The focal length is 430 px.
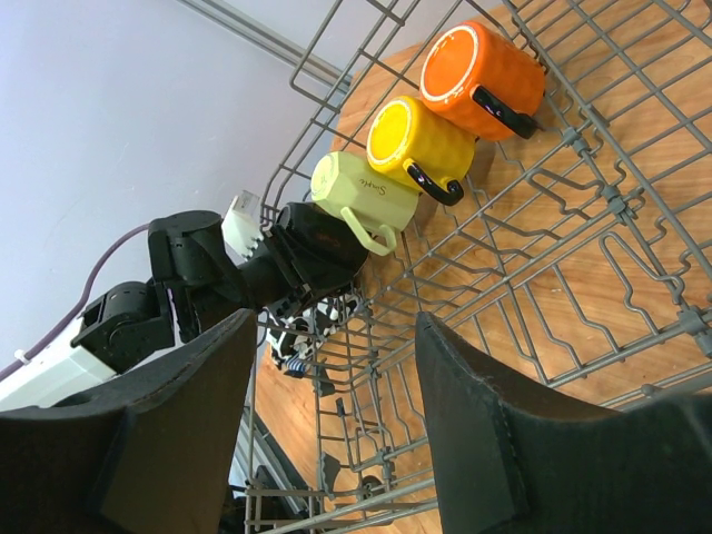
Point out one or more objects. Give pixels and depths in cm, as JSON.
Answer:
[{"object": "yellow mug", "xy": [418, 139], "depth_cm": 42.4}, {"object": "pale cream mug", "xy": [356, 188], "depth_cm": 48.4}, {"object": "orange mug", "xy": [473, 67], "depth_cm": 36.9}]

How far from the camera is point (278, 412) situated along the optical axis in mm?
759

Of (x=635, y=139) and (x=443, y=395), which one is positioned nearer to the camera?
(x=443, y=395)

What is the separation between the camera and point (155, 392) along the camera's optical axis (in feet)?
0.260

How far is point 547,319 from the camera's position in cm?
37.7

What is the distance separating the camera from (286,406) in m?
0.740

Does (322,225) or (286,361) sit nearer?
(322,225)

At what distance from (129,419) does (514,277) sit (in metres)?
0.396

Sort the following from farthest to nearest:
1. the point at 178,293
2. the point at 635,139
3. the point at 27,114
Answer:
1. the point at 27,114
2. the point at 178,293
3. the point at 635,139

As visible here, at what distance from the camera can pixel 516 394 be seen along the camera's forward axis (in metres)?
0.078

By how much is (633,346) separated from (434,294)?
0.228 meters

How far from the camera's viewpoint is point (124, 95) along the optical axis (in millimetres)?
744

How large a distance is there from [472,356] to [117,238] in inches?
31.88

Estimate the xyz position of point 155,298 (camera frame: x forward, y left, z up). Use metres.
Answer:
(0.415, 0.190, -0.033)

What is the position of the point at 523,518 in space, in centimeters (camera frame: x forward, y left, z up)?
(6.4, -2.5, -3.8)

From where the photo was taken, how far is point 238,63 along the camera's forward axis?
82.8cm

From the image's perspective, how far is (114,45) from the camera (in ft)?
2.380

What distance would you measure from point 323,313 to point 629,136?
1.450 feet
